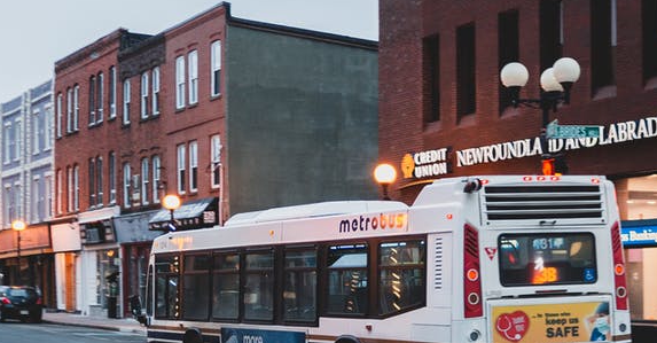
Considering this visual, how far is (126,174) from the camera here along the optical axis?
57.4 meters

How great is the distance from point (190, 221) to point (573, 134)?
29945 millimetres

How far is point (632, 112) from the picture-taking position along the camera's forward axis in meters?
26.3

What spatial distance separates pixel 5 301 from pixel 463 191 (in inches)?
1546

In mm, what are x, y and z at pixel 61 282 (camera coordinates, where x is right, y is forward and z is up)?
(-13278, 65153, -5528)

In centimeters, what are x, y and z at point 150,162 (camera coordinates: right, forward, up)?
(-749, 5496, 39)

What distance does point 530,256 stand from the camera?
1597cm

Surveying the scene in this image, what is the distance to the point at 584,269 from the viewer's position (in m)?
16.3

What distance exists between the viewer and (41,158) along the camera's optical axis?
68.8 m

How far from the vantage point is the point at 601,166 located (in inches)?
1073

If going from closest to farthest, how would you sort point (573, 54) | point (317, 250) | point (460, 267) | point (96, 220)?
point (460, 267) → point (317, 250) → point (573, 54) → point (96, 220)

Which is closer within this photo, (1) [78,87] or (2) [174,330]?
(2) [174,330]

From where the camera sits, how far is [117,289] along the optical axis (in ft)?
182

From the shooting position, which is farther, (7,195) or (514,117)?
(7,195)

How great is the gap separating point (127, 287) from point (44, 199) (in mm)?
14658

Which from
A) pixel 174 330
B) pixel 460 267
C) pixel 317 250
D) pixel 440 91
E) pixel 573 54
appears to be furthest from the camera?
pixel 440 91

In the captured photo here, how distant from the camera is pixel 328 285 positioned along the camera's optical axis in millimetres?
18236

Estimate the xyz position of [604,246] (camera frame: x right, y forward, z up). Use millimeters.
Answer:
(3552, 16498, -959)

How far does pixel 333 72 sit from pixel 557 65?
2925 centimetres

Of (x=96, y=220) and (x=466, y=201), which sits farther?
(x=96, y=220)

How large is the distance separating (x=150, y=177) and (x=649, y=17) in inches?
1259

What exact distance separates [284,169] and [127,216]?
9.87 metres

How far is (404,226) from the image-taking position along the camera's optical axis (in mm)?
16534
